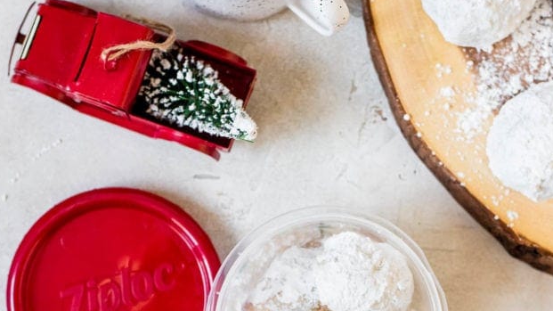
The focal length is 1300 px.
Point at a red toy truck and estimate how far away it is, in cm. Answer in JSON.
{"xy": [110, 81], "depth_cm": 57.2}
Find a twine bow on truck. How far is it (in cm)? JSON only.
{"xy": [140, 44], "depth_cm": 57.0}
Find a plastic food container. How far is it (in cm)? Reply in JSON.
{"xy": [250, 275], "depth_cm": 61.2}
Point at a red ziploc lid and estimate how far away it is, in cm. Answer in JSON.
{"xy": [113, 296], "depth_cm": 62.9}
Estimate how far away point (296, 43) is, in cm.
62.9
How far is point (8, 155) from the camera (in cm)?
62.9
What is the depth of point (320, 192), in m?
0.63
